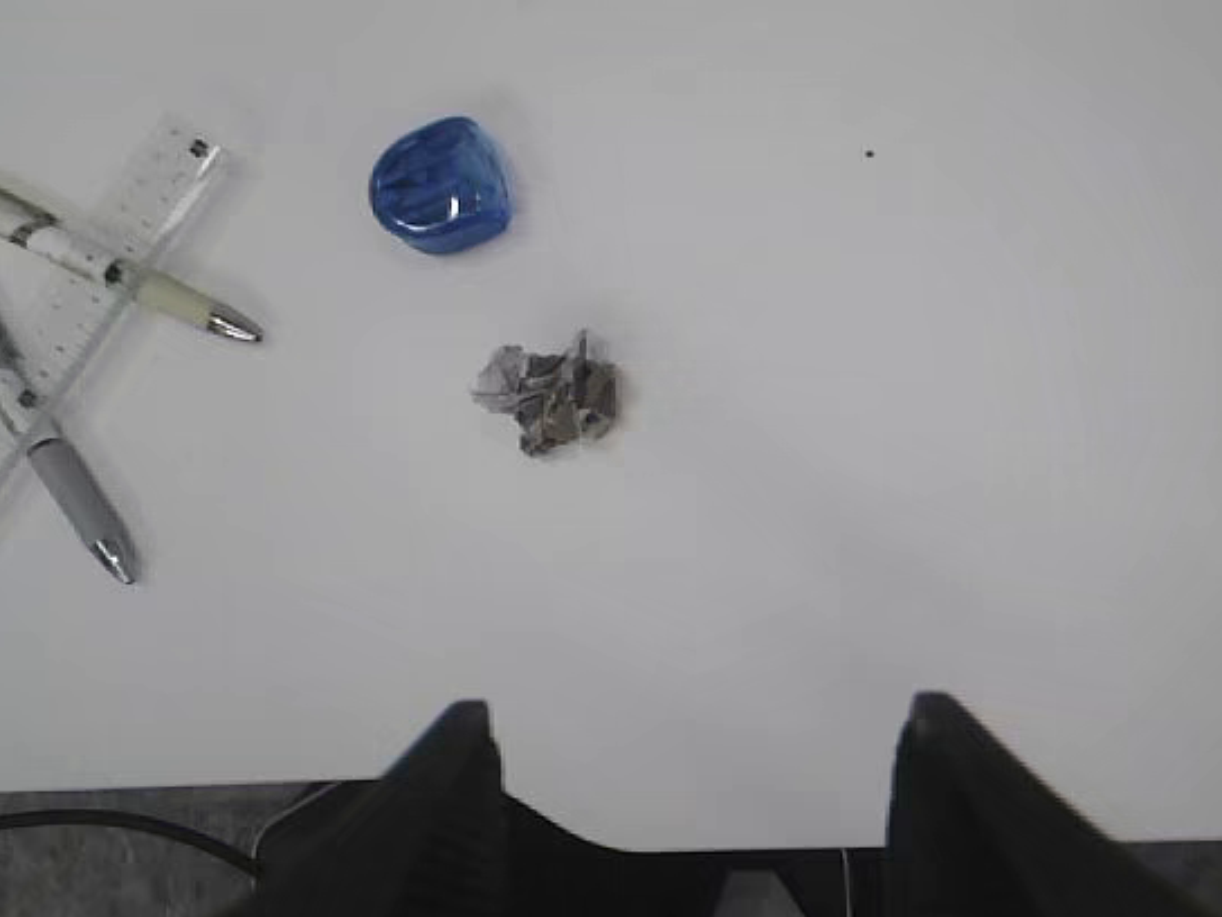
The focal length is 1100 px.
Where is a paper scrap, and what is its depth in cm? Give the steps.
Position in the image: (549, 396)
Endpoints: (491, 411), (618, 371)
Size in the image = sqrt((618 - 491)**2 + (411 - 371)**2) = 133 px
Real size ~ 4.0 cm
Distance = focal length * real size / size in the image = 1100 * 4.0 / 133 = 33.1 cm
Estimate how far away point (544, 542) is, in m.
0.346
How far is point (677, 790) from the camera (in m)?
0.335
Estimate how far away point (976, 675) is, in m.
0.323
